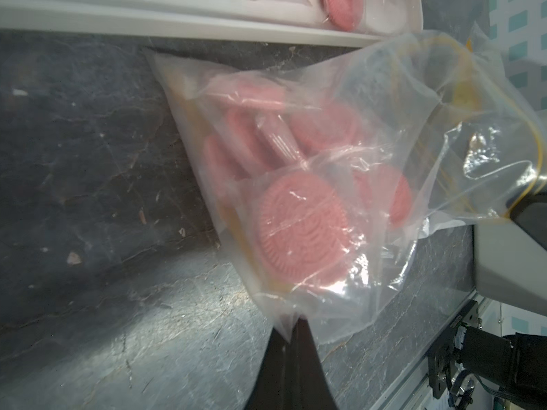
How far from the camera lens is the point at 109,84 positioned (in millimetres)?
116

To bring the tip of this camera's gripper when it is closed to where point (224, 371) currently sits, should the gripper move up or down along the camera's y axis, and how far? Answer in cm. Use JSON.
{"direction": "down", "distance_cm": 5.2}

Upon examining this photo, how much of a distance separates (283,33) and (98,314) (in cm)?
18.6

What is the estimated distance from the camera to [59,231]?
109 mm

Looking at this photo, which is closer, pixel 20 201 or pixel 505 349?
pixel 20 201

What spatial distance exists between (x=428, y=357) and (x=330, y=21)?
41.5 cm

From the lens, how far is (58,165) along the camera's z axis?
0.108 m

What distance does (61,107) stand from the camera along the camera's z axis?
0.107 metres

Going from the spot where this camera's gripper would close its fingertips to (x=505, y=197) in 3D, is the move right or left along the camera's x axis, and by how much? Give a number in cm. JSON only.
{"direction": "right", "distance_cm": 12.8}

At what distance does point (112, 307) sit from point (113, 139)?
77mm

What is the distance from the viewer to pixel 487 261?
1.326 feet

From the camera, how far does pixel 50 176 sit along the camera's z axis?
106 mm

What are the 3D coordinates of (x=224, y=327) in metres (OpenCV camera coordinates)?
(-0.031, 0.074, 0.152)

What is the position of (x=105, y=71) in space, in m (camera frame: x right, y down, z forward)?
(-0.081, -0.060, 0.115)

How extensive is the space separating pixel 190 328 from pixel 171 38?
155 millimetres

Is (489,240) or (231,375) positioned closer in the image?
(231,375)

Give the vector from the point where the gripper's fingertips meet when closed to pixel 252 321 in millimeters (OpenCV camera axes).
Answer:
(-20, 27, 66)

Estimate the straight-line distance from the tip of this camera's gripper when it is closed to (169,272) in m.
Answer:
0.075

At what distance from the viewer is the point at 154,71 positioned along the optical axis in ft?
0.411

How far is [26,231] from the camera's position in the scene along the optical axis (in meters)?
0.103

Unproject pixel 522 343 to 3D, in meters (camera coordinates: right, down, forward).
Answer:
(0.349, 0.182, 0.302)

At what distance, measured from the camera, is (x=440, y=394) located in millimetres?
322

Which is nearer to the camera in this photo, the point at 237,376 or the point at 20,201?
the point at 20,201

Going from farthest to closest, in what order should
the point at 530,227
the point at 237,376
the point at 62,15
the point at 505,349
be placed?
1. the point at 505,349
2. the point at 237,376
3. the point at 530,227
4. the point at 62,15

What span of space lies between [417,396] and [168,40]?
1.471 ft

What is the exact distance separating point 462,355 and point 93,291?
0.478 metres

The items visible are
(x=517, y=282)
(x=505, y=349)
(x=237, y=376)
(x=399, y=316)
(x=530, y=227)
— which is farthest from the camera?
(x=517, y=282)
